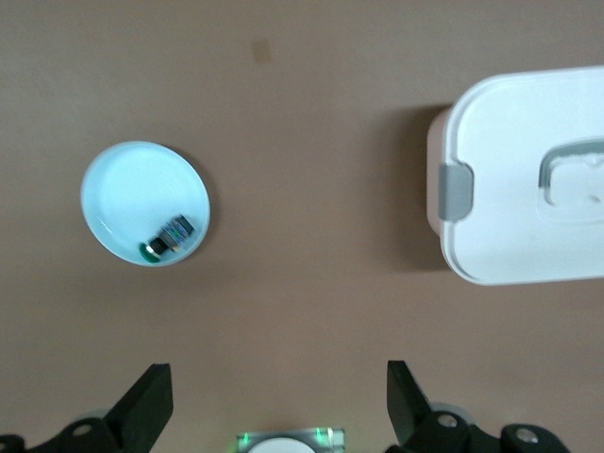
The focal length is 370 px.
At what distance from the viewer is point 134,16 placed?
1.599 ft

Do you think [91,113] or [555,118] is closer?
[555,118]

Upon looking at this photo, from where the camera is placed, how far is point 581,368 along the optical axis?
64.5cm

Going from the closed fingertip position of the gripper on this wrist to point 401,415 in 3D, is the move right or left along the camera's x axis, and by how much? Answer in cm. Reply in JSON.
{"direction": "right", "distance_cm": 4.4}

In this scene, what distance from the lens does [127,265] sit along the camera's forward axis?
0.578 m

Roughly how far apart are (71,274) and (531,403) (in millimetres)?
831

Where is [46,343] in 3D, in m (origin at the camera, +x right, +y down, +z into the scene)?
(-0.434, 0.189, 0.610)

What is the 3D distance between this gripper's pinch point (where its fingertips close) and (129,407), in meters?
0.067

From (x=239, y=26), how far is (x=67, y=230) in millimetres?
398

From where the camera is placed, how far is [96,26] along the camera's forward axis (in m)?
0.490

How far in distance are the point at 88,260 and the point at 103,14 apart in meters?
0.355

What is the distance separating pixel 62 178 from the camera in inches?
21.29

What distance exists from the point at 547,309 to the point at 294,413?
47.5 centimetres

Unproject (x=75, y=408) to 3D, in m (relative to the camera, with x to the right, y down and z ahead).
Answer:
(-0.408, 0.316, 0.644)

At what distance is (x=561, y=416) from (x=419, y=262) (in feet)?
1.385

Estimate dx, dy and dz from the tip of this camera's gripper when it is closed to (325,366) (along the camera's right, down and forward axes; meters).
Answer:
(0.045, 0.174, 0.469)

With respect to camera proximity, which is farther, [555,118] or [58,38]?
[58,38]

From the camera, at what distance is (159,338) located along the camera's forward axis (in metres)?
0.612

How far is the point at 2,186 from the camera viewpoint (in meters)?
0.542

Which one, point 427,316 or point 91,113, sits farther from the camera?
point 427,316

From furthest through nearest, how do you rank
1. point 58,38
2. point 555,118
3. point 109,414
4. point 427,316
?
point 427,316, point 58,38, point 555,118, point 109,414

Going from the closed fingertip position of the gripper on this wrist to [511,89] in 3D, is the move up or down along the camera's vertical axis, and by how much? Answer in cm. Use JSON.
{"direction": "up", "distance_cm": 21.1}

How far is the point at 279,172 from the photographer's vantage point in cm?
54.5

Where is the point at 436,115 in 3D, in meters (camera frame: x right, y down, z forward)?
(0.191, -0.167, 0.530)

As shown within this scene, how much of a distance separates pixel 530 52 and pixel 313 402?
65.1 centimetres

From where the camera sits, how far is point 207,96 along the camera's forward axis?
1.692 ft

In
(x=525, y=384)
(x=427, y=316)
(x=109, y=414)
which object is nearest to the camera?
(x=109, y=414)
